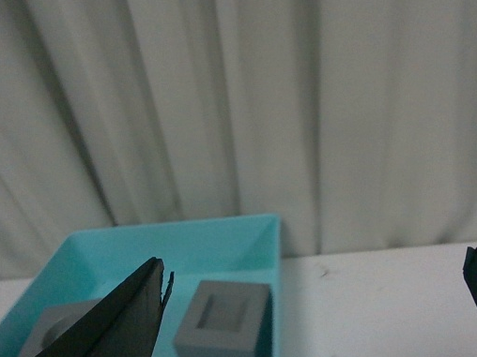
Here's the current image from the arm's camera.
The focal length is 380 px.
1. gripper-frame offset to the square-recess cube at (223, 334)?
Left 5.6 centimeters, then down 27.0 centimeters, then forward 18.1 centimeters.
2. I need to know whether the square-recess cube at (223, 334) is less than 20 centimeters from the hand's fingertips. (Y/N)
N.
